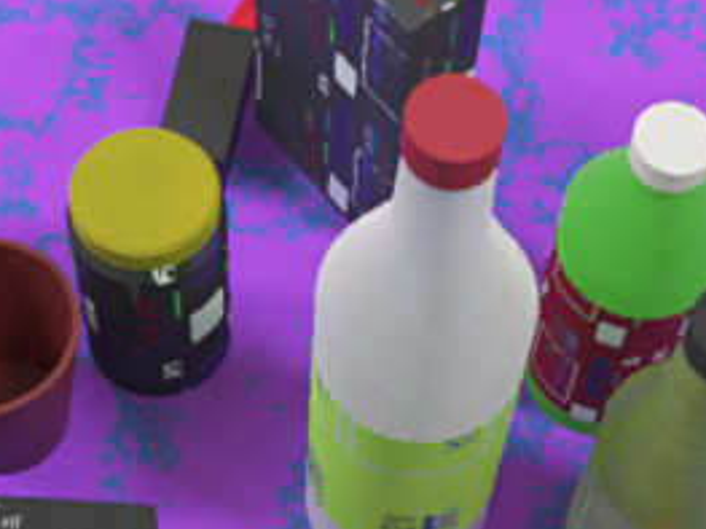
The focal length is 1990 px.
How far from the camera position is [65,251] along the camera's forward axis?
890 mm

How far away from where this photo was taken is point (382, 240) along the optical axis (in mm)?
634

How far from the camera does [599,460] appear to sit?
2.342 ft

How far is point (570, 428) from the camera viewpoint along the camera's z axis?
0.856 m

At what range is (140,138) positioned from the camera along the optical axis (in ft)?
2.518

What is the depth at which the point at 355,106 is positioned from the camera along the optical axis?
816mm
